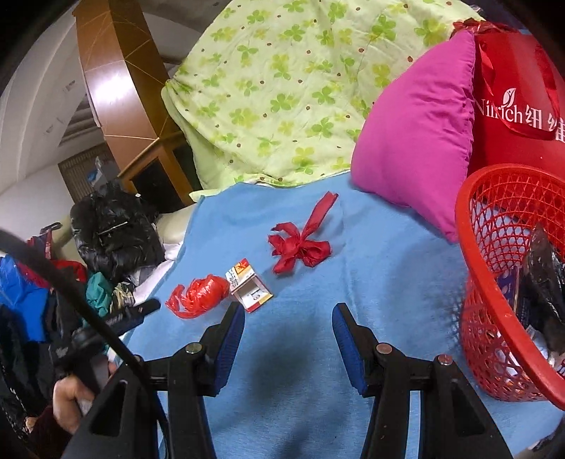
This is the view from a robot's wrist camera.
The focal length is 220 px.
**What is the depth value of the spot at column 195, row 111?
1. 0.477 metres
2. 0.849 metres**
2. 0.849 metres

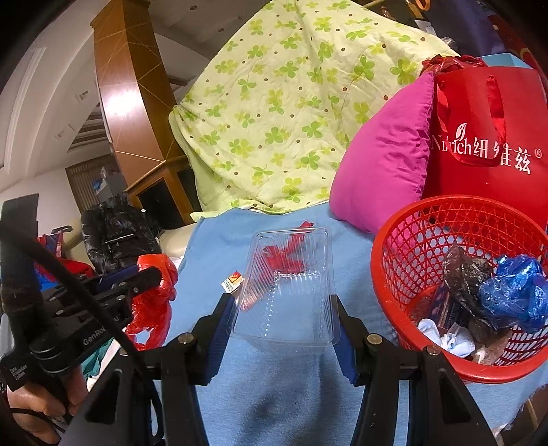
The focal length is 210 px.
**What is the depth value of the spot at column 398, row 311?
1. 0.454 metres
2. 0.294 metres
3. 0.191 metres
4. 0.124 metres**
4. 0.124 metres

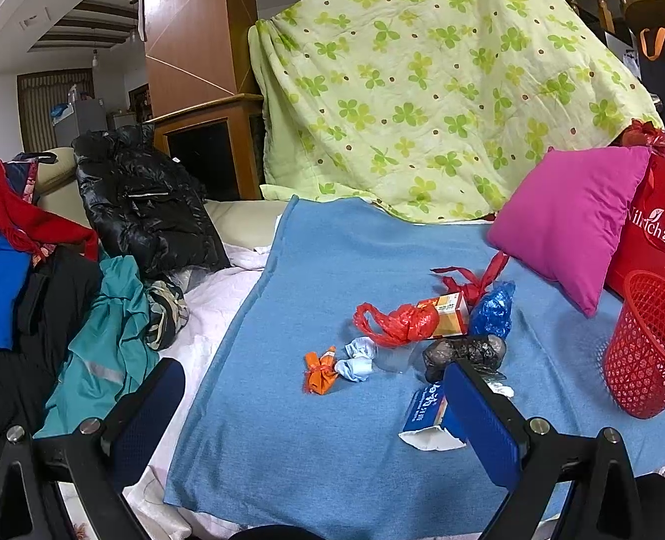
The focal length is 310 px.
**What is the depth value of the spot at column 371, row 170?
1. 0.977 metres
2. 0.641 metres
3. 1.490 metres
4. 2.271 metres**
1. 0.977 metres

